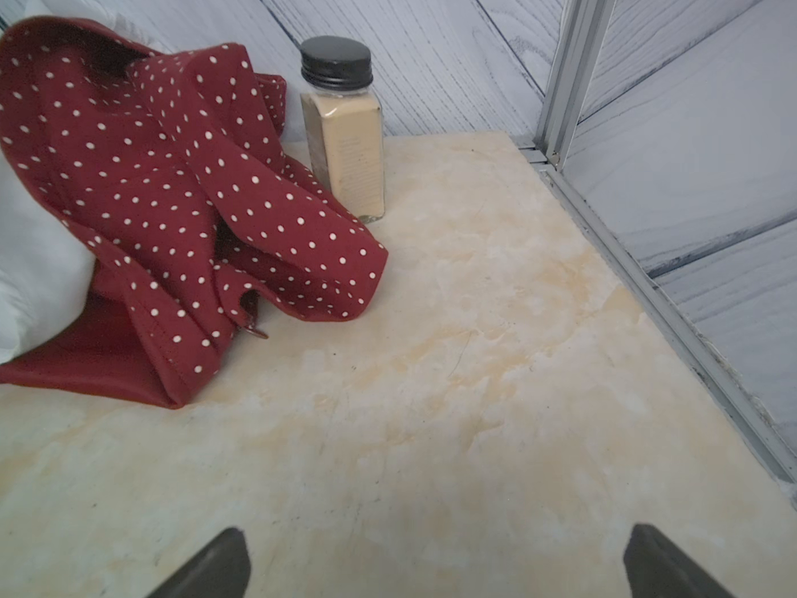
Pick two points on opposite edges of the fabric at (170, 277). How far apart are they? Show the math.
Actual size: about 17.2 cm
Edge pixels: (151, 403), (205, 49)
Size in the image = sqrt((205 - 151)^2 + (403 - 49)^2) = 358 px
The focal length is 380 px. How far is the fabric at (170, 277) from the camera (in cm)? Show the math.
Depth = focal length * actual size / size in the image = 380 * 17.2 / 358 = 18.3 cm
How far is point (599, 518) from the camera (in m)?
0.173
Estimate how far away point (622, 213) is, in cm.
36.6
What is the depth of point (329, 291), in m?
0.230
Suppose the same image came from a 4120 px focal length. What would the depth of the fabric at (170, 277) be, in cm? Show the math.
Depth = focal length * actual size / size in the image = 4120 * 17.2 / 358 = 197.9 cm
